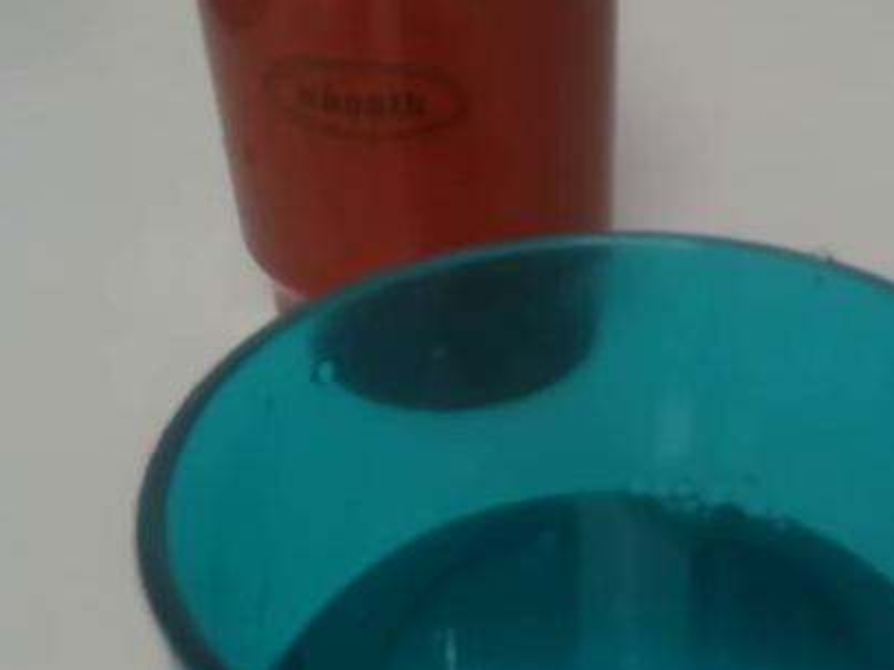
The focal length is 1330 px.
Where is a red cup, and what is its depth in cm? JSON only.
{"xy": [403, 128], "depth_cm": 23.5}
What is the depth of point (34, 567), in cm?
24.1
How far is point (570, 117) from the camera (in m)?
0.25
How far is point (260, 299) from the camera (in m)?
0.31
